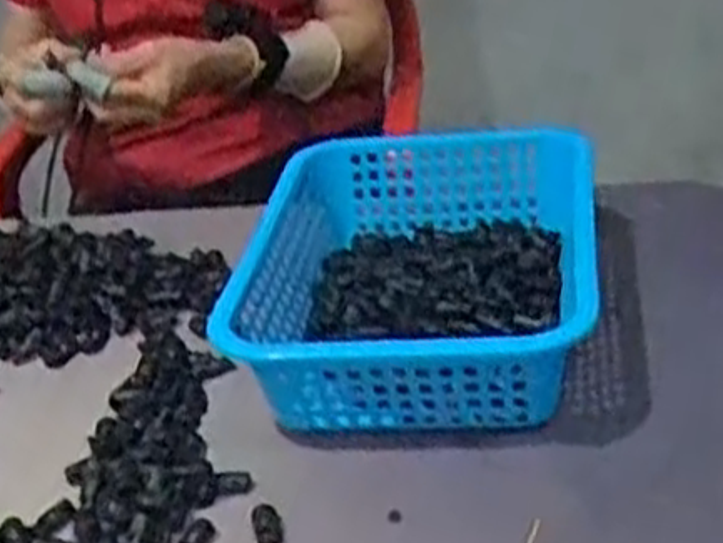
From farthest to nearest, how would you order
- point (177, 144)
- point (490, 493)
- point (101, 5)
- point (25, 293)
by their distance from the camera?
point (101, 5) > point (177, 144) > point (25, 293) > point (490, 493)

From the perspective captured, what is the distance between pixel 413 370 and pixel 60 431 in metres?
0.234

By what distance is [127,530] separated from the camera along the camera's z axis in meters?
0.635

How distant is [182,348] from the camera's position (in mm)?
791

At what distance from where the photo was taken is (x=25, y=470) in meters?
0.706

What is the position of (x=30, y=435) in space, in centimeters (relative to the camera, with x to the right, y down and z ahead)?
(-20.5, 10.2, 73.9)

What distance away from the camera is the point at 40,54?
38.99 inches

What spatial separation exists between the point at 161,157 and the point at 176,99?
80 millimetres

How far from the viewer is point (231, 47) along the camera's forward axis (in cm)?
100.5

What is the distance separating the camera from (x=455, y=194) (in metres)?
0.898

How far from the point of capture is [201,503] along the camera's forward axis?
65.0cm

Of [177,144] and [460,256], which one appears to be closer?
[460,256]

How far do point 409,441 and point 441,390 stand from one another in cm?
4.9

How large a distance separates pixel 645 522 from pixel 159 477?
273mm

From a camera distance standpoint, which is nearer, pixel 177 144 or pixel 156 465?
pixel 156 465

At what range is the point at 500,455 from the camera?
0.660 meters

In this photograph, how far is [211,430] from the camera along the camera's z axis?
2.322 ft

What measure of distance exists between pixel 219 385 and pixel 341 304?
0.338 feet

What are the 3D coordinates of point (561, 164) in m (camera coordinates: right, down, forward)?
(0.142, -0.076, 0.829)

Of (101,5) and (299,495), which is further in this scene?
(101,5)

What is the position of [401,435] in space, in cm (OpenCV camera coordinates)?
(2.4, 9.7, 69.4)

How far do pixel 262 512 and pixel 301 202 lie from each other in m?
0.295

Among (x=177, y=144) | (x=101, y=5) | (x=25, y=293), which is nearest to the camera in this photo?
(x=25, y=293)
